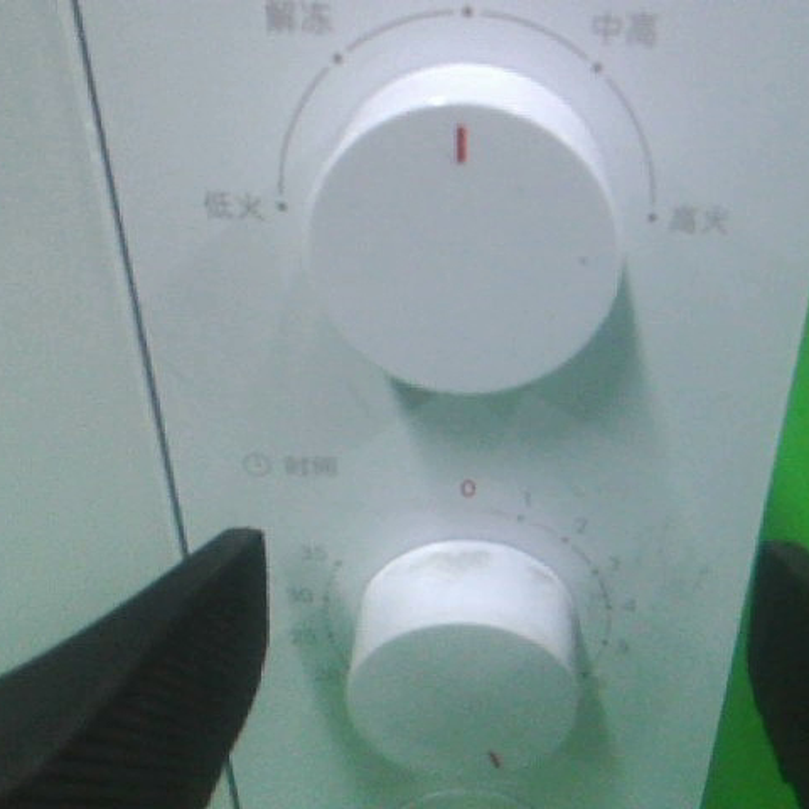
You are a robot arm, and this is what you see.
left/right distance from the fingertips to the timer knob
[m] 0.008 metres to the left
